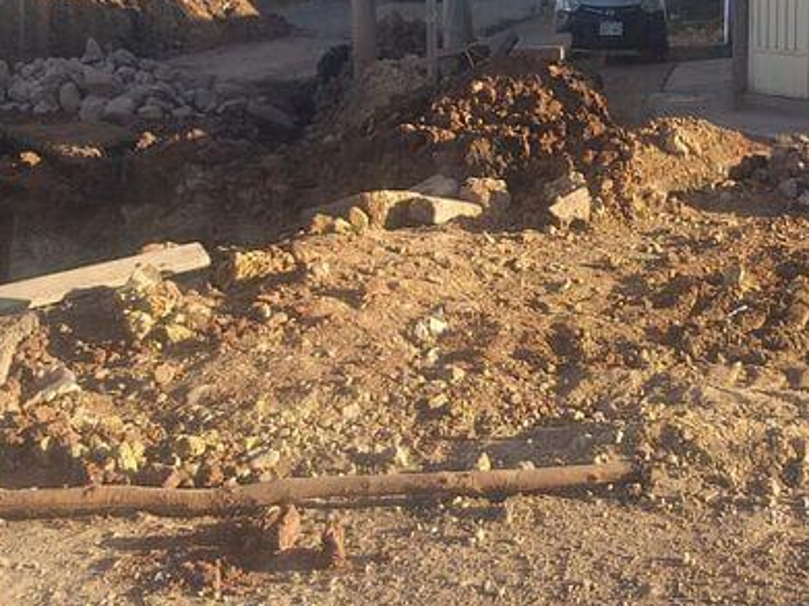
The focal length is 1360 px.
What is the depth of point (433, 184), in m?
8.898
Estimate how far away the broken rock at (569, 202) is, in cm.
842.2
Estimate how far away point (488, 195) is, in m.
8.680
